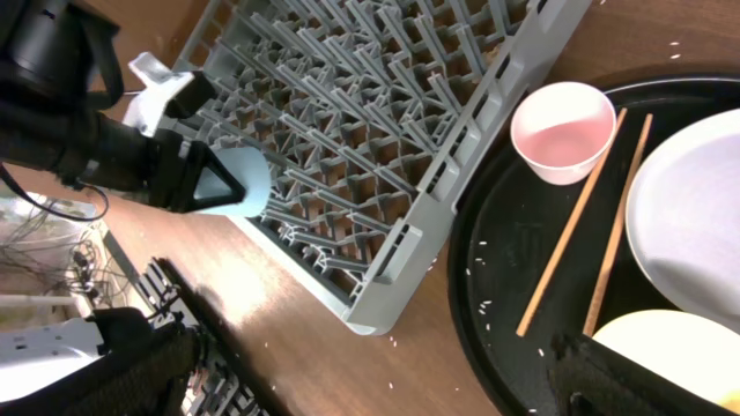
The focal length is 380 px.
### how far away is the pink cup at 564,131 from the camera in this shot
about 326 millimeters

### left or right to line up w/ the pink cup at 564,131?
right

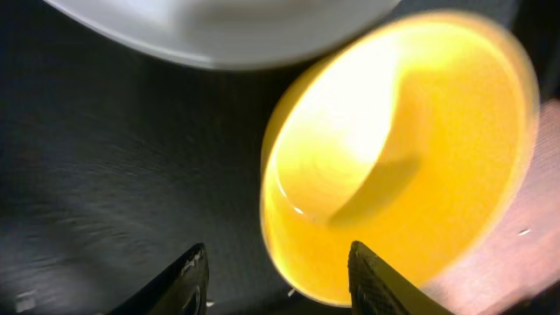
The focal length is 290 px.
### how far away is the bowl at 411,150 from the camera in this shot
about 154 millimeters

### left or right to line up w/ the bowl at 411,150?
right

